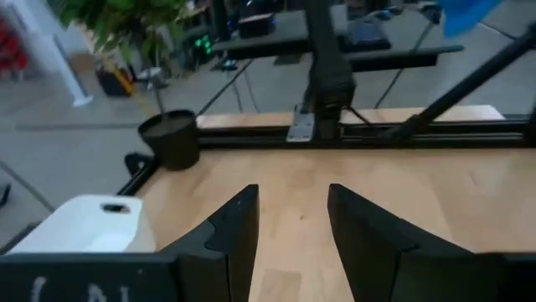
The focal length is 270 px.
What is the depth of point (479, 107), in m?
0.62
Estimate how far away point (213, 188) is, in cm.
51.9
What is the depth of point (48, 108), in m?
4.31
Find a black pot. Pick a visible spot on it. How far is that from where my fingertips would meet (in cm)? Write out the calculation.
Where the fingertips would meet: at (295, 201), depth ≈ 11.0 cm
Black pot: at (170, 138), depth ≈ 53.2 cm
Ahead = object depth - fingertip depth = 53.2 - 11.0 = 42.2 cm
Right of the fingertips ≈ -20.6 cm
Down from the fingertips ≈ -4.8 cm
Straight-line distance = √(ahead² + right² + down²) = √(42.2² + (-20.6)² + (-4.8)²) = 47.2 cm
